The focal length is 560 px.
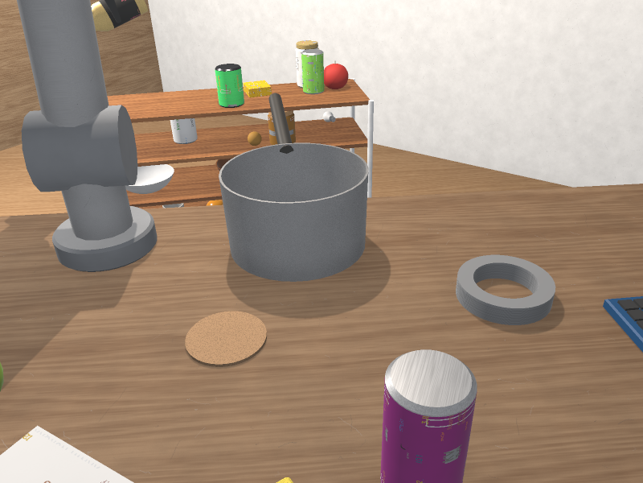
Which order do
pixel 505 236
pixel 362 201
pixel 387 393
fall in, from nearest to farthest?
1. pixel 387 393
2. pixel 362 201
3. pixel 505 236

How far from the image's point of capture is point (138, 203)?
169.3 cm

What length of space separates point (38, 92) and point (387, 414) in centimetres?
57.4

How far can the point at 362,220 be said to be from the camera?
0.75 m

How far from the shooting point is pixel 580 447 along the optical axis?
497mm

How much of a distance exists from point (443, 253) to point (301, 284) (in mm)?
206

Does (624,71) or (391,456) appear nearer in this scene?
(391,456)

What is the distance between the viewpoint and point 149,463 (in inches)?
19.44

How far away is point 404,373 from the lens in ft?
1.34

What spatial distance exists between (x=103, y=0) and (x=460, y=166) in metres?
2.20

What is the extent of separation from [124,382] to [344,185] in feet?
1.37

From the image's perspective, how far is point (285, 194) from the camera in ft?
2.87

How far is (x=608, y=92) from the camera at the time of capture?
2.37 metres

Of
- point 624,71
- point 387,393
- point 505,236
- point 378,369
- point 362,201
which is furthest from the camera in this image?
point 624,71

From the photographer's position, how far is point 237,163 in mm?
802

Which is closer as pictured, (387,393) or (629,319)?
(387,393)

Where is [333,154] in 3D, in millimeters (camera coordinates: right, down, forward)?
(17, -127, 828)

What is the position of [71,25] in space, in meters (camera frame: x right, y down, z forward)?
(-0.294, -0.253, 0.659)

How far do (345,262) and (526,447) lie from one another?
0.33m

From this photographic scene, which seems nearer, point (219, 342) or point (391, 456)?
point (391, 456)

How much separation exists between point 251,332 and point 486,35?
2.34 metres

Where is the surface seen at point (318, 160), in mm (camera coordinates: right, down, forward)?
(-4, -121, 844)

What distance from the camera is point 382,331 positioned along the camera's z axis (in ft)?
2.10
